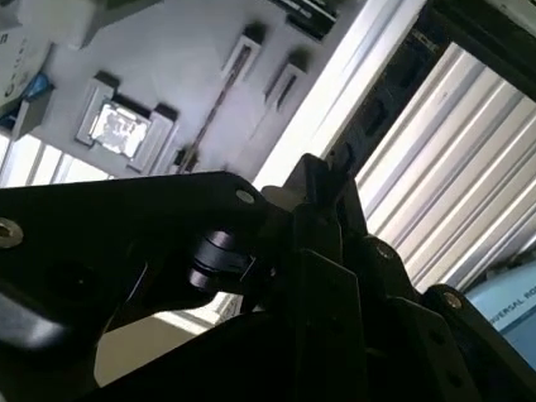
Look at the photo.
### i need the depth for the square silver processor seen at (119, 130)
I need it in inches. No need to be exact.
15 inches

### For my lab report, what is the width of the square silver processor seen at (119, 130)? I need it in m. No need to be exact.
0.04 metres

